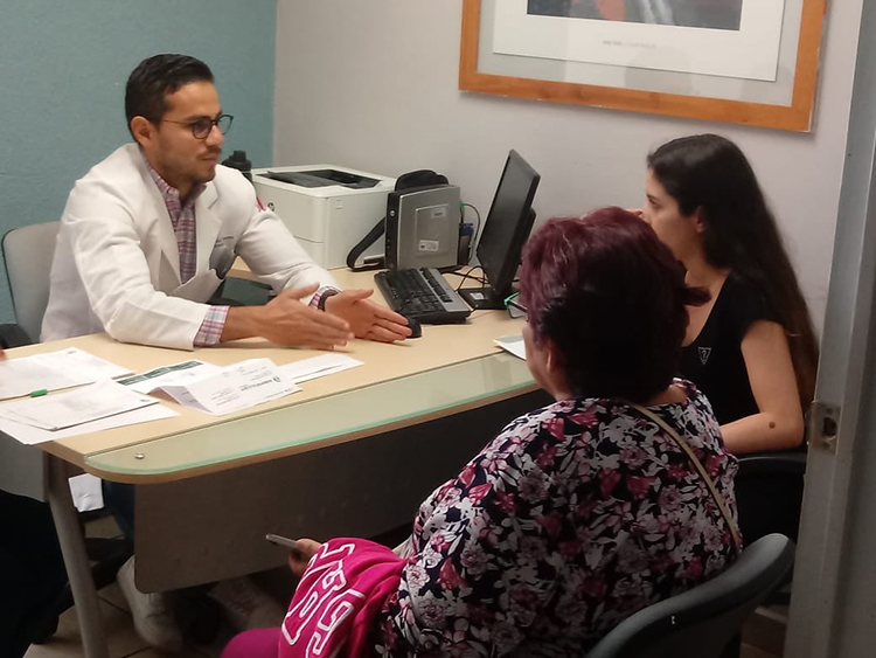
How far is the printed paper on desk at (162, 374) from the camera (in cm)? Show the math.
Opposite edges: (129, 388), (215, 365)
True size ≈ 17.2 cm
Size in pixels = √((215 − 129)² + (388 − 365)²) = 89 px
Focal length ≈ 1090 px
Distance from the camera = focal length × true size ÷ size in pixels = 1090 × 17.2 ÷ 89 = 210.7 cm
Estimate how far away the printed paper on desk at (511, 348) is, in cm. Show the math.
Opposite edges: (495, 345), (524, 345)
True size ≈ 6.7 cm
Size in pixels = 524 − 495 = 29 px
Distance from the camera = focal length × true size ÷ size in pixels = 1090 × 6.7 ÷ 29 = 251.8 cm
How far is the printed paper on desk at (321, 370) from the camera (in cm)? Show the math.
Opposite edges: (280, 366), (362, 363)
True size ≈ 16.9 cm
Size in pixels = √((362 − 280)² + (366 − 363)²) = 82 px
Distance from the camera = focal length × true size ÷ size in pixels = 1090 × 16.9 ÷ 82 = 224.6 cm
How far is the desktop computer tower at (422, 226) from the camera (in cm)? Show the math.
Opposite edges: (422, 187), (422, 267)
True size ≈ 22.7 cm
Size in pixels = 267 − 187 = 80 px
Distance from the camera = focal length × true size ÷ size in pixels = 1090 × 22.7 ÷ 80 = 309.3 cm
